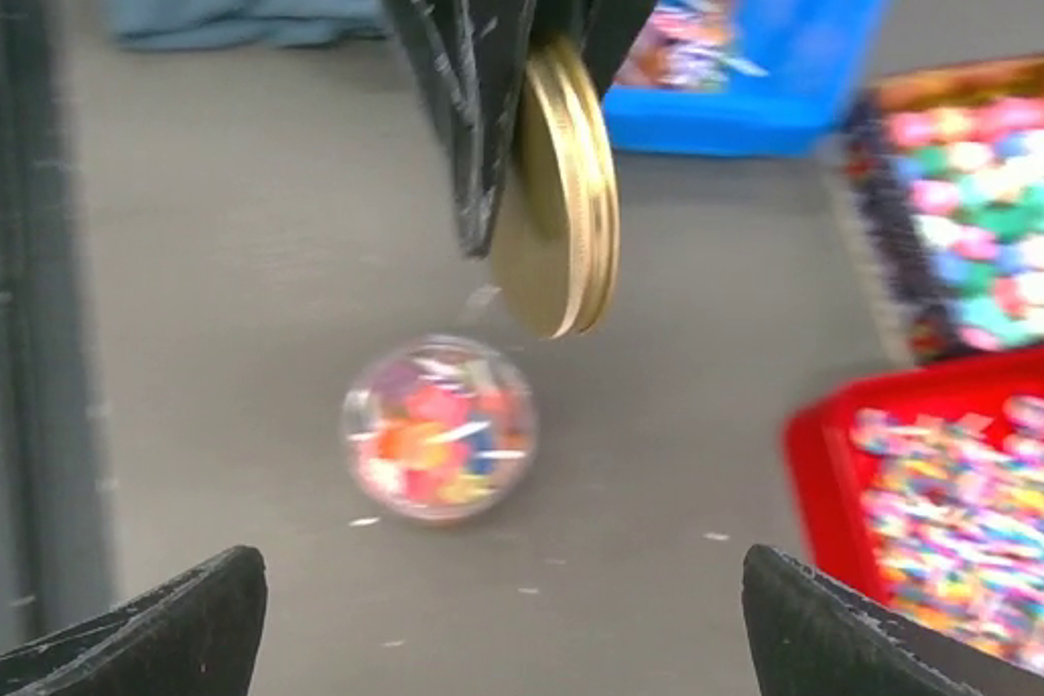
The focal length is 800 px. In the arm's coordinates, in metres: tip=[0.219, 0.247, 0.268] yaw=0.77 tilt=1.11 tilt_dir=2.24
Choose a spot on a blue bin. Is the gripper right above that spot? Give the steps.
Blue bin: pixel (811, 23)
Spot straight below the gripper: (402, 614)
Gap right in the picture ≈ 0.202 m
Gap up in the picture ≈ 0.317 m
Picture right, in the arm's axes = (cos(yaw), sin(yaw)) = (cos(0.77), sin(0.77)) = (0.718, 0.696)
Picture up, in the arm's axes = (-sin(yaw), cos(yaw)) = (-0.696, 0.718)
Move = gap right × picture right + gap up × picture up = 0.202 × (0.718, 0.696) + 0.317 × (-0.696, 0.718) = (-0.076, 0.368) m
Goal = tip + move = (0.219, 0.247) + (-0.076, 0.368) = (0.143, 0.615) m
Length of the move = √((-0.076)² + 0.368²) = 0.376 m
Lined up (within 0.02 m)? 0.376 ≥ 0.02, so no
